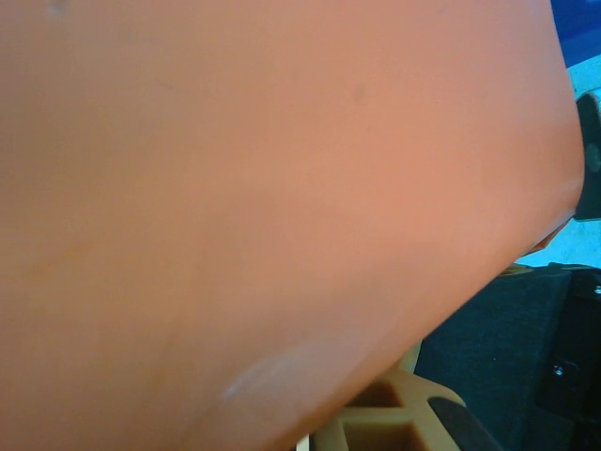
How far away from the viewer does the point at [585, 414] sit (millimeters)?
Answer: 99 mm or so.
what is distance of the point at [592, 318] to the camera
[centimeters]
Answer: Depth: 9.8 cm.
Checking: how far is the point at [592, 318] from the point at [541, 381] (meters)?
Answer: ~0.022 m
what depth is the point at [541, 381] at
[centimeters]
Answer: 9.9 cm, roughly.
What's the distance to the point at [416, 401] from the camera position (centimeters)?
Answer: The point at [416, 401] sits about 6.2 cm away.
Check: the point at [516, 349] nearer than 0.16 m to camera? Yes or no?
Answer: Yes.
